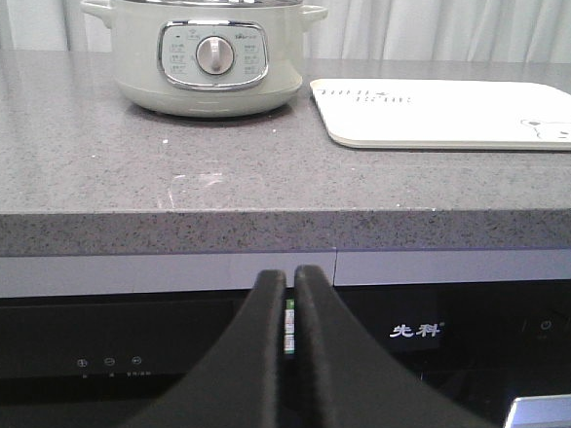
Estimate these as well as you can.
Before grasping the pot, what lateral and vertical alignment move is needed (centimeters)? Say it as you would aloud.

left: eight centimetres, then up: one centimetre

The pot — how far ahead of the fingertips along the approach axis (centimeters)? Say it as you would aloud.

forty-three centimetres

